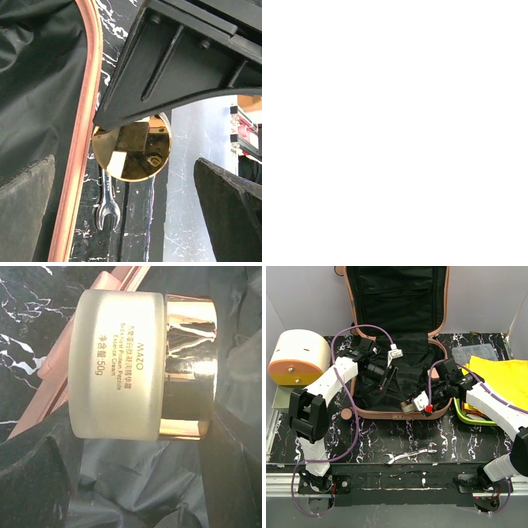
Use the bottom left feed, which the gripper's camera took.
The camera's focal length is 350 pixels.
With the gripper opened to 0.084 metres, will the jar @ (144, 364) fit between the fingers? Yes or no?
Yes
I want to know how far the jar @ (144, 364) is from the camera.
Around 0.104 metres.
